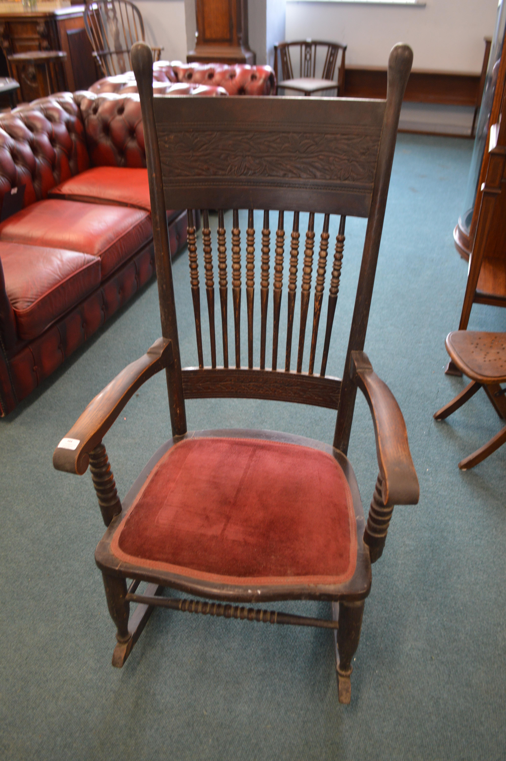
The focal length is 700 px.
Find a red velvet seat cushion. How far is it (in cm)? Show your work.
Location: (243, 515)
Edge pixels: (129, 510), (353, 517)
Size in the image = sqrt((353 - 129)^2 + (517 - 510)^2) = 224 px
True size: about 40.9 cm
Depth = focal length * true size / size in the image = 700 * 40.9 / 224 = 127.8 cm
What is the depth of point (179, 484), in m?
1.335
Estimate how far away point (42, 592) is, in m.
1.624
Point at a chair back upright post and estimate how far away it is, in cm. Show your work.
Location: (373, 236)
Edge pixels: (343, 453), (404, 48)
Size in the image = sqrt((404 - 343)^2 + (453 - 48)^2) = 410 px
True size: about 74.9 cm
Depth = focal length * true size / size in the image = 700 * 74.9 / 410 = 127.9 cm
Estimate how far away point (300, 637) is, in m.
1.535
